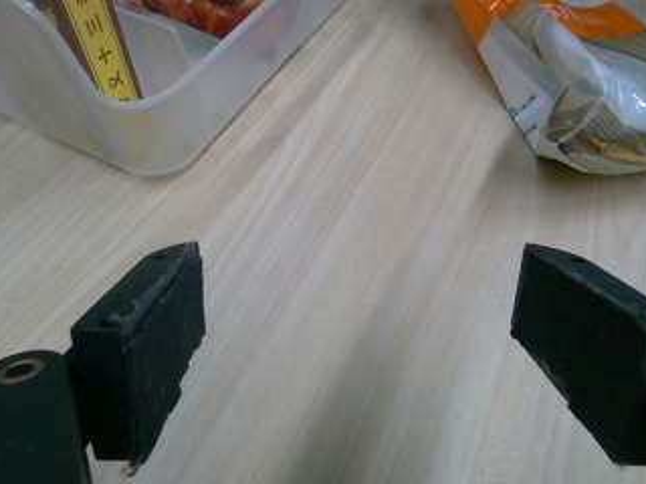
In terms of distance to the camera, between the spot at (79, 180) and the spot at (108, 384) the larger belongs to the spot at (79, 180).
From the lens, the spot at (23, 216) is about 193 millimeters away.
The distance from the camera to the spot at (428, 374) is 161 millimeters.
